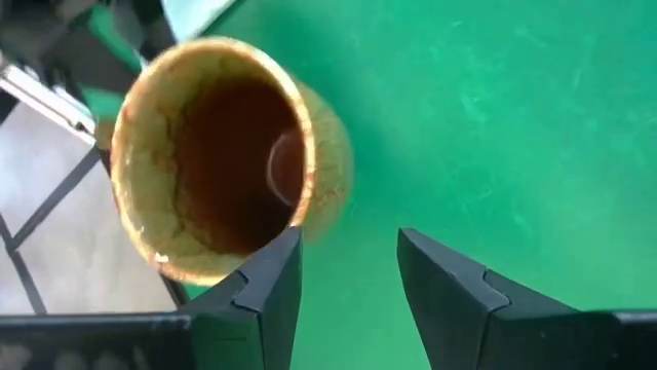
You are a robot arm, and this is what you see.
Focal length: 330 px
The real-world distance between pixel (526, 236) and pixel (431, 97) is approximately 11 centimetres.
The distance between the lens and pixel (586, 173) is 19 centimetres.
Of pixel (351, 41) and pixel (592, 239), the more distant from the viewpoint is pixel (351, 41).
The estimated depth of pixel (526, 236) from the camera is 20 centimetres.
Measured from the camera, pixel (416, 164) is 23 centimetres away.
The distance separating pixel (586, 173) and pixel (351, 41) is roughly 17 centimetres.
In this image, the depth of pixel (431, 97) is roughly 22 centimetres.
